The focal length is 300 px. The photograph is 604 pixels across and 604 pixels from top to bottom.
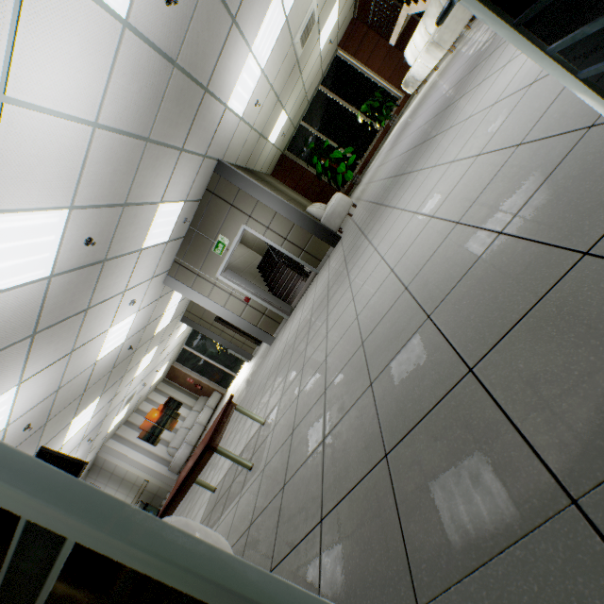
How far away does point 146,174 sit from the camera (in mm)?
4594

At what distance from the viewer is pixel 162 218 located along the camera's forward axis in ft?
19.3

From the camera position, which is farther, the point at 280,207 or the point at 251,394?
the point at 280,207

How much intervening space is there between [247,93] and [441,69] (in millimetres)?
5085

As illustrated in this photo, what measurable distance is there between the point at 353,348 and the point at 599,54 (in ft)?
6.07

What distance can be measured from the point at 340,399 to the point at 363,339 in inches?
18.7

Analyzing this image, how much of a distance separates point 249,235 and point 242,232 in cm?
644

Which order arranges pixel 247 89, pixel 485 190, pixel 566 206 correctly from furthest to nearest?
pixel 247 89 → pixel 485 190 → pixel 566 206

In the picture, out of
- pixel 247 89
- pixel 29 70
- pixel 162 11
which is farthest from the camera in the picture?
pixel 247 89

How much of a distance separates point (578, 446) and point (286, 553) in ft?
4.86

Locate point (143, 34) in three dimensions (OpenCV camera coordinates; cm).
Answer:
(-166, -281, 318)

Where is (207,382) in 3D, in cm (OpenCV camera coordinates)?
(-518, 441, 1650)

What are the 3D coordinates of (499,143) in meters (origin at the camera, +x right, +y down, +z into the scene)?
(1.27, -1.02, 1.94)

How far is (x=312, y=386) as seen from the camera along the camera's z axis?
272cm

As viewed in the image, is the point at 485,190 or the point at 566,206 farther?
the point at 485,190

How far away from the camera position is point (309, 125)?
473 inches

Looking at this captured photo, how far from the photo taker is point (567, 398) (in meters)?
0.75

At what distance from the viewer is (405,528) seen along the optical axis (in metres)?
0.97

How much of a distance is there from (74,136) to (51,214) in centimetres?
90

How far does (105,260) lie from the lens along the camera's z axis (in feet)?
16.1

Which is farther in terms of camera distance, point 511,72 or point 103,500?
point 511,72

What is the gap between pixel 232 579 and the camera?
2.17 feet

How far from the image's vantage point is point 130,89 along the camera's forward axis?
342cm
